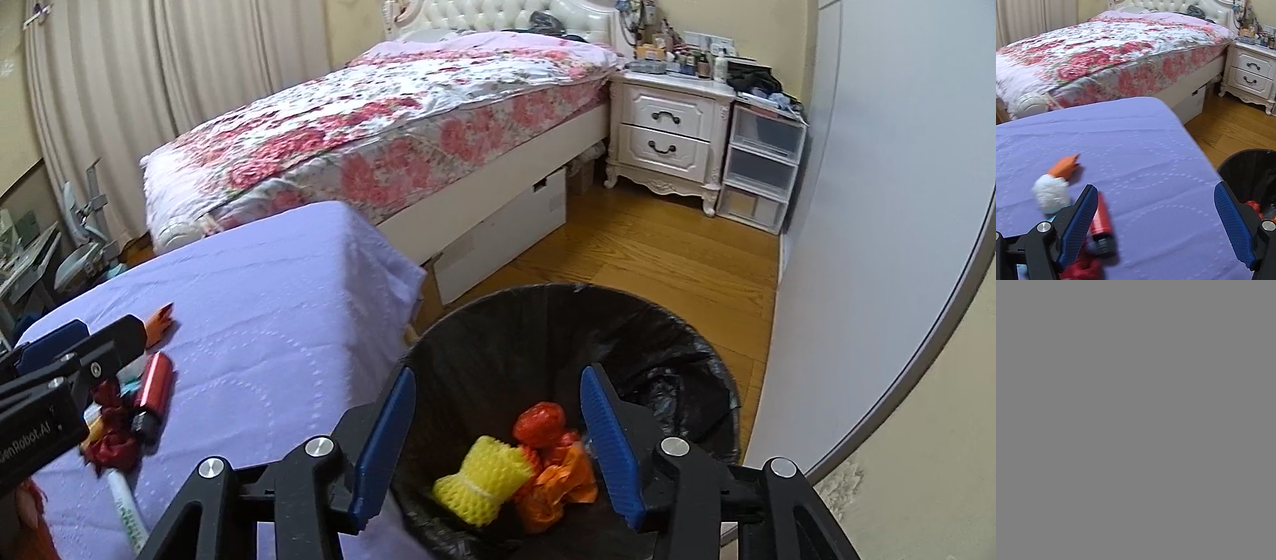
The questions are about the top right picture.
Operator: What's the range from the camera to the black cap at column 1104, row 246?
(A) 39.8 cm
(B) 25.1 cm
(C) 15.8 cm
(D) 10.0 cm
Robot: (C) 15.8 cm
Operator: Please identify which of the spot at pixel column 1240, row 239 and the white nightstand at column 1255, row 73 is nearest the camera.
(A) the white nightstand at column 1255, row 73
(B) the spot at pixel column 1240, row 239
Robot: (B) the spot at pixel column 1240, row 239
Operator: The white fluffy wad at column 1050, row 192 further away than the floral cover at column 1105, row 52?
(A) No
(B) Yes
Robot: (A) No
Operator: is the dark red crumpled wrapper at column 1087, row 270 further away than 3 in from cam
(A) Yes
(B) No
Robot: (A) Yes
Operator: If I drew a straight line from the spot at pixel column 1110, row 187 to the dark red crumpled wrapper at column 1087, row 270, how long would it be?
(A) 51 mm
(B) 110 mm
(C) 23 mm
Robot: (B) 110 mm
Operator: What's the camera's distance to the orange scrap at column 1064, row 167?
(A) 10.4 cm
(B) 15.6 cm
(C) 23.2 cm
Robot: (C) 23.2 cm
